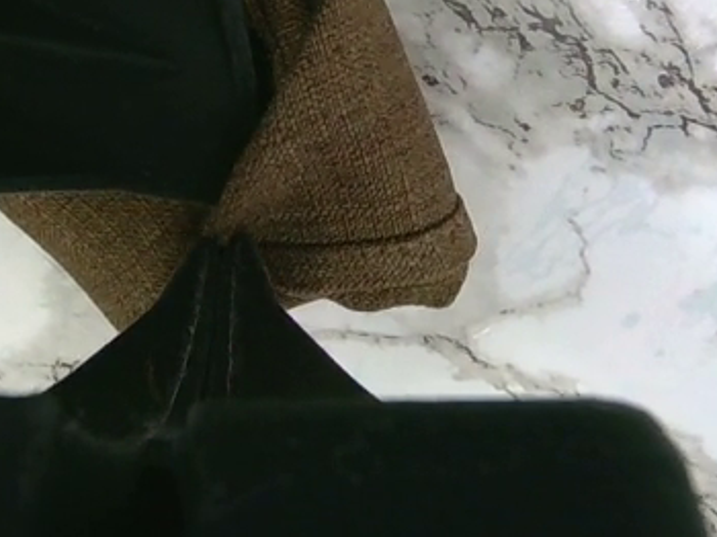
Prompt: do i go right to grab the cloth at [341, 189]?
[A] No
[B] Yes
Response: B

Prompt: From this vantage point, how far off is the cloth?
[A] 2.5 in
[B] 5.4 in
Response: B

